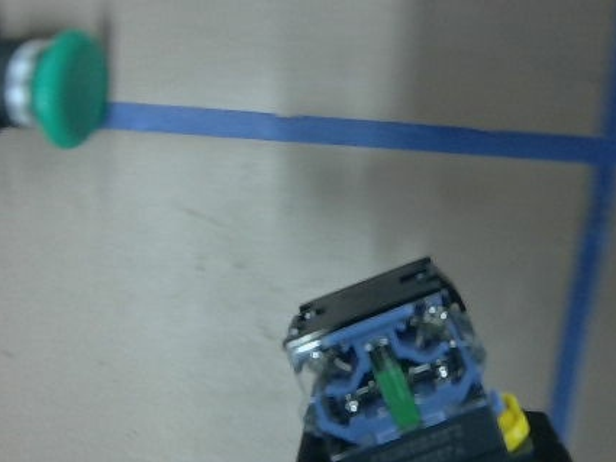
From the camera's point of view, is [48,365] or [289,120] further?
[48,365]

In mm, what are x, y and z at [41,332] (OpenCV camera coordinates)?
(-112, 43, 297)

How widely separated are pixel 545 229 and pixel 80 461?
0.229 m

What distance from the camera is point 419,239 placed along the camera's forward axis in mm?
273

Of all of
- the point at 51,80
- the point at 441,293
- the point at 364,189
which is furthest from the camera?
the point at 364,189

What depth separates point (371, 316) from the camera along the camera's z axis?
0.135 m

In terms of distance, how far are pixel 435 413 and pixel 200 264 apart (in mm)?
171

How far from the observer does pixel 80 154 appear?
0.274 m

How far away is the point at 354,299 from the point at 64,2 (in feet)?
0.584

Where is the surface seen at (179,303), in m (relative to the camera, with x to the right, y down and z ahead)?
(-0.054, 0.030, 0.290)

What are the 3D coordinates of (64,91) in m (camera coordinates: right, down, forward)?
(-0.085, -0.049, 0.243)

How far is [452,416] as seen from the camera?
129 mm

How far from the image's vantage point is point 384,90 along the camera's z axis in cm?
25.6

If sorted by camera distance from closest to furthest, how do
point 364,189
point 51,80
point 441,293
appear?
point 441,293 < point 51,80 < point 364,189

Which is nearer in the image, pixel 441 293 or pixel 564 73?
pixel 441 293

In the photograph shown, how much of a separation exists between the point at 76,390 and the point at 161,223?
0.282 ft

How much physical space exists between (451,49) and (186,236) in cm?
13.0

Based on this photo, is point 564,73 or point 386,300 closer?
point 386,300

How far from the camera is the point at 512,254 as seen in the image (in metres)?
0.270

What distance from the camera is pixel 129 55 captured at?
0.260 metres

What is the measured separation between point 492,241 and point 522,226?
0.014 metres

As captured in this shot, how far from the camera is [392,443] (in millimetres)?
130

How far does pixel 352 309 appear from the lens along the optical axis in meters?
0.142
